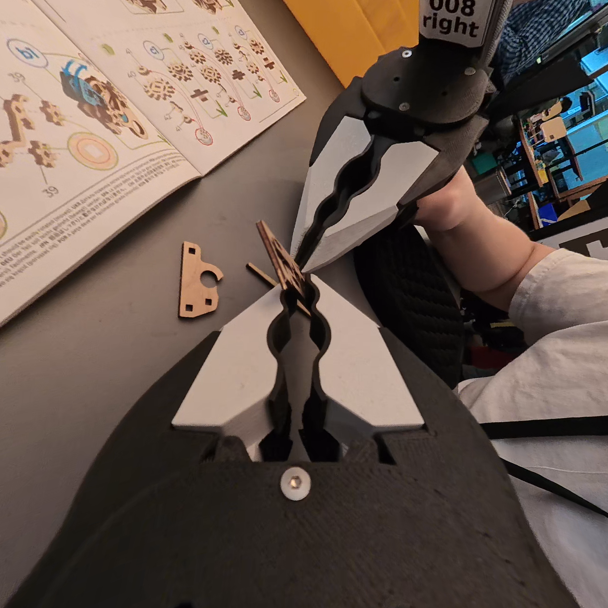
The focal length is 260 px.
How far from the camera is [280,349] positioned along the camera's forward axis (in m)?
0.106

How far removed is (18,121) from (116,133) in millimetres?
29

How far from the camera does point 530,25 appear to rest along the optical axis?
114.1 centimetres

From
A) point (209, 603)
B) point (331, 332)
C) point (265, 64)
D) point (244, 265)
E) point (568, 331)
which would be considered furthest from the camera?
point (568, 331)

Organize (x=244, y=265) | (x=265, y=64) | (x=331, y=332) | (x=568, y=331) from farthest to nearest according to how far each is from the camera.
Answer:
(x=568, y=331) > (x=265, y=64) > (x=244, y=265) > (x=331, y=332)

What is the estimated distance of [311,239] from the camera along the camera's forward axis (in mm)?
154

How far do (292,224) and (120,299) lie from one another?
11.7 centimetres

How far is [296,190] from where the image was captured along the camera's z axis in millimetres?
196

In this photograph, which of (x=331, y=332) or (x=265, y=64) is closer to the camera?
(x=331, y=332)

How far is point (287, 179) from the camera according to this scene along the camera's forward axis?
0.193m

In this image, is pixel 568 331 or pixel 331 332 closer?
pixel 331 332

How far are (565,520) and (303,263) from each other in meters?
0.280

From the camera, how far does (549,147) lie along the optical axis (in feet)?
14.274

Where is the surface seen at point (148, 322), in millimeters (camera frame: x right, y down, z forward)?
(-67, 8, 112)

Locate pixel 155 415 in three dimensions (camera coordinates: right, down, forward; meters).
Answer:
(-0.038, 0.029, 0.067)

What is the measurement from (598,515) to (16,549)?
13.10 inches

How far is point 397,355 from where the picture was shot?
0.084 meters

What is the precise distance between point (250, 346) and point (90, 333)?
2.53 inches

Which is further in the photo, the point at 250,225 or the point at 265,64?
the point at 265,64

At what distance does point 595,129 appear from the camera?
165.29 inches

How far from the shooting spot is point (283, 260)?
0.112 meters

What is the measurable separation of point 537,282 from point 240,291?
14.60 inches

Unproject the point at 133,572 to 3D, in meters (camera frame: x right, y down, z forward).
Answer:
(-0.026, 0.042, 0.040)
